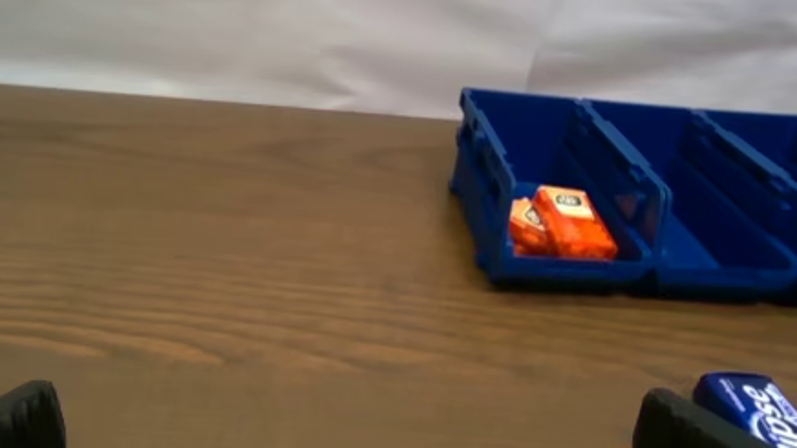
The longest measurement of the orange pack at x=578, y=233 is around five centimetres.
Going straight from the blue plastic three-compartment tray at x=754, y=211 to the orange pack at x=578, y=233 covers fourteen centimetres.
